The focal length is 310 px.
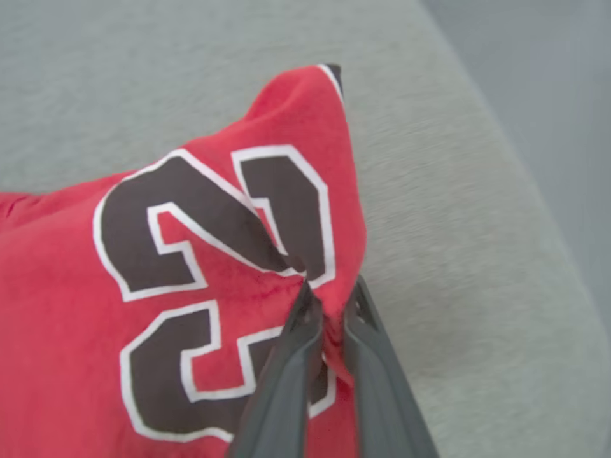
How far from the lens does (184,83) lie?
0.207 metres

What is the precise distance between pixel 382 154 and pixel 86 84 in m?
0.198

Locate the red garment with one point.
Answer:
[34,318]

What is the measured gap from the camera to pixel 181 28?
226mm

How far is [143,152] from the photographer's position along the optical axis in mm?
189

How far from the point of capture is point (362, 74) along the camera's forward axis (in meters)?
0.210

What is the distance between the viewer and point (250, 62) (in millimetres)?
214

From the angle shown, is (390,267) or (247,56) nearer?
(390,267)

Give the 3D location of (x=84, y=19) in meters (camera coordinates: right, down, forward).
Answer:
(-0.164, -0.156, 0.233)

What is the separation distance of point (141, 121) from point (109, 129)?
0.019 meters

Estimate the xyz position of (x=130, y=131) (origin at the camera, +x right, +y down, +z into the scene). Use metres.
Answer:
(-0.106, -0.059, 0.195)

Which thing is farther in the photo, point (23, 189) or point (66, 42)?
point (66, 42)

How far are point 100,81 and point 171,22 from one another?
0.068 meters

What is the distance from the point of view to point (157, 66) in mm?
213

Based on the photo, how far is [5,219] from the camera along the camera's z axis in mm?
174

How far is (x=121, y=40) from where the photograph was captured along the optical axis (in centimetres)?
22.3

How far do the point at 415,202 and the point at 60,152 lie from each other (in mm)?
213
